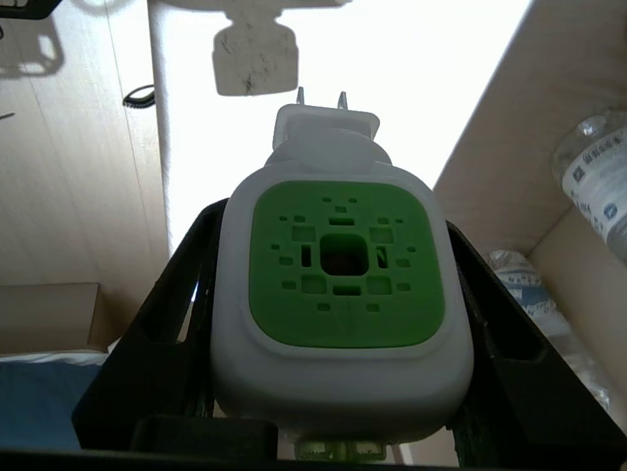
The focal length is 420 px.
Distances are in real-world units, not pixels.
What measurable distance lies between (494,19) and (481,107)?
0.197 feet

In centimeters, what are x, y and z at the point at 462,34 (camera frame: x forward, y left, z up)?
(24.9, -8.6, 11.6)

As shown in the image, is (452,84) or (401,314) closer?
(401,314)

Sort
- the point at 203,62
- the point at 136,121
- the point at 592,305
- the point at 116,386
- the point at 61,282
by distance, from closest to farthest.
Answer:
the point at 116,386 < the point at 203,62 < the point at 592,305 < the point at 136,121 < the point at 61,282

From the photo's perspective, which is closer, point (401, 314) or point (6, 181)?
point (401, 314)

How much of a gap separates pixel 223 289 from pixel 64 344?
150.1cm

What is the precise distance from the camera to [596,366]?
33.2 cm

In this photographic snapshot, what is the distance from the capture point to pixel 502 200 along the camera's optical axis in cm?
37.0

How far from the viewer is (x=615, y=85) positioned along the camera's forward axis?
0.298 metres

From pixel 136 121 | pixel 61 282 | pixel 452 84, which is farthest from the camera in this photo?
pixel 61 282

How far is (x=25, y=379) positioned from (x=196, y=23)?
4.274 feet

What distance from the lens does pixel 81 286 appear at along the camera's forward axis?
1.452 m

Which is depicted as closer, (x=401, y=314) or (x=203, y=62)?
(x=401, y=314)

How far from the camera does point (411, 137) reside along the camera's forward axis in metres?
0.296

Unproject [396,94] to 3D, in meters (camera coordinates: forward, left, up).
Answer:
(0.266, -0.051, 0.088)

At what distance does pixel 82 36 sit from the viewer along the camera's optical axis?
87.9 centimetres

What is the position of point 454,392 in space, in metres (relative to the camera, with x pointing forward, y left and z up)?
(0.074, -0.024, -0.027)

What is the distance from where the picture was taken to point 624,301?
31.6 cm

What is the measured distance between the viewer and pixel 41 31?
85.9cm

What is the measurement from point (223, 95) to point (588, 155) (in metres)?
0.253

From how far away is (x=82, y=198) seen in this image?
3.904ft

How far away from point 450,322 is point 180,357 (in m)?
0.048

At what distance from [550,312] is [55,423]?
122.6cm
